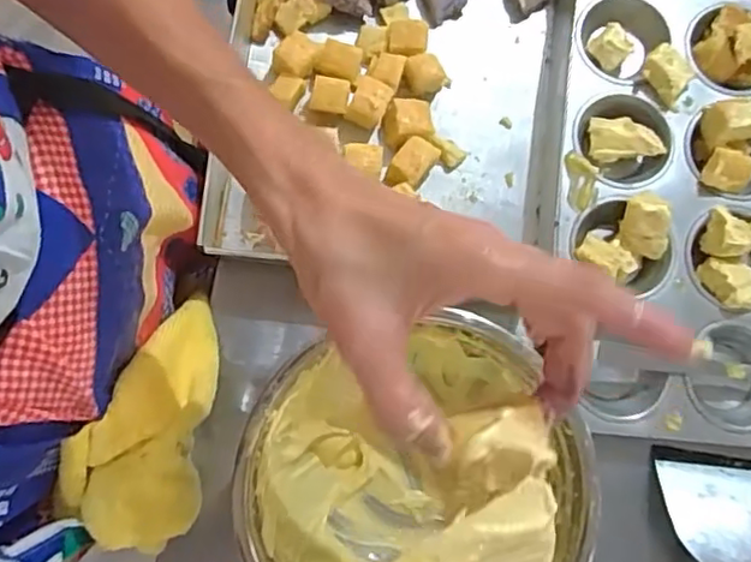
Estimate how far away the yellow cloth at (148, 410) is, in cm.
42.1
